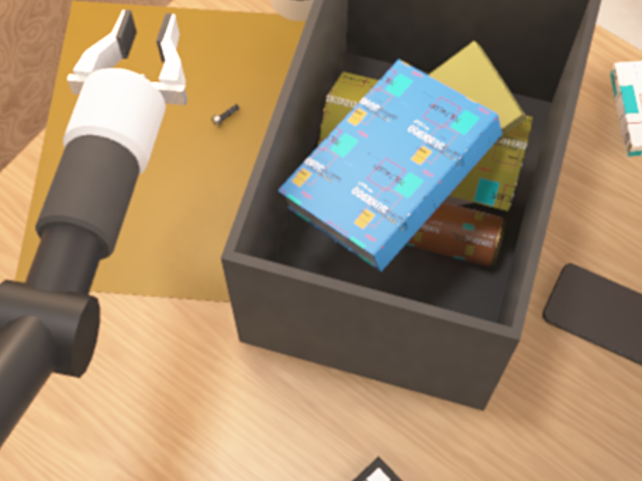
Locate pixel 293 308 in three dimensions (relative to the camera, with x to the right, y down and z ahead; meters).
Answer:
(-0.025, 0.062, 0.986)

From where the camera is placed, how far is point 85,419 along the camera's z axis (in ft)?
3.586

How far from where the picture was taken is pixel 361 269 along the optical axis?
1.156 meters

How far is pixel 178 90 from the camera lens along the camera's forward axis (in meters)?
0.821

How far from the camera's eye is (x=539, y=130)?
1.224 meters

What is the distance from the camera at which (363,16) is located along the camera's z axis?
119.5 centimetres

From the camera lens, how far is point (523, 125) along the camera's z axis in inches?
41.85

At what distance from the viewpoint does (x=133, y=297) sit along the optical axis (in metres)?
1.148

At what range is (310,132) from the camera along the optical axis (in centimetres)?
116.6

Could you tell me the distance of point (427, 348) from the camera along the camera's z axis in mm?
976
